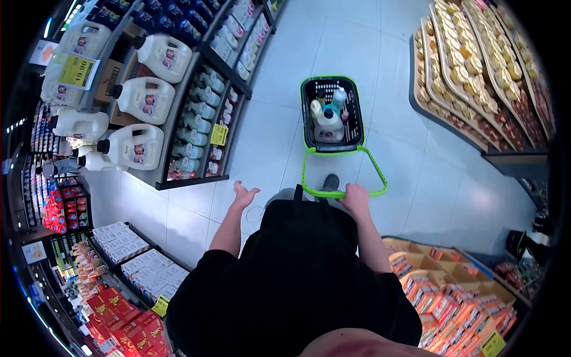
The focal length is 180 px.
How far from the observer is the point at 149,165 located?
2.344ft

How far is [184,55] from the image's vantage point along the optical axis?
25.93 inches

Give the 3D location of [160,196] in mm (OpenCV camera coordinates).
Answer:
(-1493, 227, 1879)

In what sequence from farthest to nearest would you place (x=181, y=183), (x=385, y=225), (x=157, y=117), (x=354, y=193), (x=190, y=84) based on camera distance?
(x=385, y=225), (x=181, y=183), (x=190, y=84), (x=157, y=117), (x=354, y=193)

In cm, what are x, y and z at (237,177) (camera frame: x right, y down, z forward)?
(-40.8, -0.7, 162.5)

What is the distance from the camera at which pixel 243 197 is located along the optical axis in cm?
64.9

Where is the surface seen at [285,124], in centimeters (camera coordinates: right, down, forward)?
(2.5, -48.5, 160.5)

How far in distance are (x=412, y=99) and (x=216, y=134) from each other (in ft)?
5.73

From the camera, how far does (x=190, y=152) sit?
1.03 meters

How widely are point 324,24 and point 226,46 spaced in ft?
3.70

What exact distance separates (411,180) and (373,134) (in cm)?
56.9

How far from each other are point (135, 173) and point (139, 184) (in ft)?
4.96

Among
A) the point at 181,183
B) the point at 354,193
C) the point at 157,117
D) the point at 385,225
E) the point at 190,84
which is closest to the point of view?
the point at 354,193

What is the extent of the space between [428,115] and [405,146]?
1.461ft

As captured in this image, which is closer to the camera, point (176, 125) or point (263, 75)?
point (176, 125)

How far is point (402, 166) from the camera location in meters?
1.38

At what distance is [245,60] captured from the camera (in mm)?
1221

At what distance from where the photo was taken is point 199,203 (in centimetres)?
175.9

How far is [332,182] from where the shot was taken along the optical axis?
4.733ft

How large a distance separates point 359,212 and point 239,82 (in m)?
1.30

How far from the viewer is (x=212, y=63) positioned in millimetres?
934

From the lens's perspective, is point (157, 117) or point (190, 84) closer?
point (157, 117)
